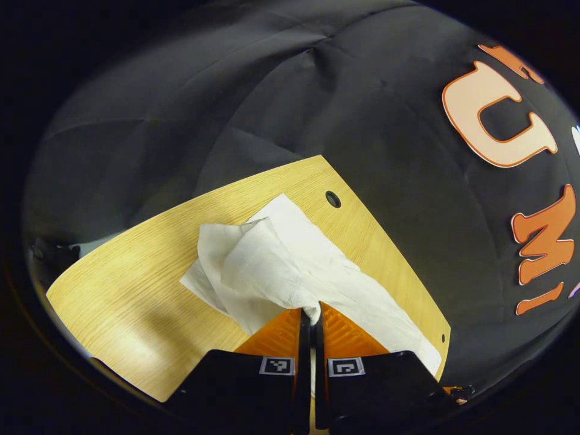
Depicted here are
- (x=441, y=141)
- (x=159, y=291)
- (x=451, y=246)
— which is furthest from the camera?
(x=451, y=246)

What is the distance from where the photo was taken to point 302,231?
14.62 inches

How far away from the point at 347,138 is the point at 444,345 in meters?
1.077

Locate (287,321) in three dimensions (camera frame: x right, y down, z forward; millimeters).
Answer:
(-3, 72, 103)

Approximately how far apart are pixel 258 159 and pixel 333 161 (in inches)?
9.80

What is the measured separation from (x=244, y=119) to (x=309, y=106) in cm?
19.0

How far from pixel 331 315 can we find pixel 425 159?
0.509 meters

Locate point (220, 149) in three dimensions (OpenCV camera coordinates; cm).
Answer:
(-22.2, -23.9, 54.3)

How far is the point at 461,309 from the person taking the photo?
1.652 feet

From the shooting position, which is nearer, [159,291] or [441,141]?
[159,291]

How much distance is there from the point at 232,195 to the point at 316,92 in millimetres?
400

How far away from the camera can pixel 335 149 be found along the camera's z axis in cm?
57.1

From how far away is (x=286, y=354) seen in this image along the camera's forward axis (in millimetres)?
68

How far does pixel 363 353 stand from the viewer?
0.211 ft

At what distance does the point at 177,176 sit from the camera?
1.771ft

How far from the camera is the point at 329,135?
1.793 feet

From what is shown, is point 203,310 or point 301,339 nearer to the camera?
point 301,339

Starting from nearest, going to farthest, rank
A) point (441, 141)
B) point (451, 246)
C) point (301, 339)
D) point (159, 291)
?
point (301, 339) → point (159, 291) → point (441, 141) → point (451, 246)

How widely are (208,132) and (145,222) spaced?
1.222ft

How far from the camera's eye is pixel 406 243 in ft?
1.885

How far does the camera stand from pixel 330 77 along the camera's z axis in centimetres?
38.2

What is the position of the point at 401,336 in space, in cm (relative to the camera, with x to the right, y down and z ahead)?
(28.6, 36.4, 35.7)

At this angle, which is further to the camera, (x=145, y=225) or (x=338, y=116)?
(x=338, y=116)
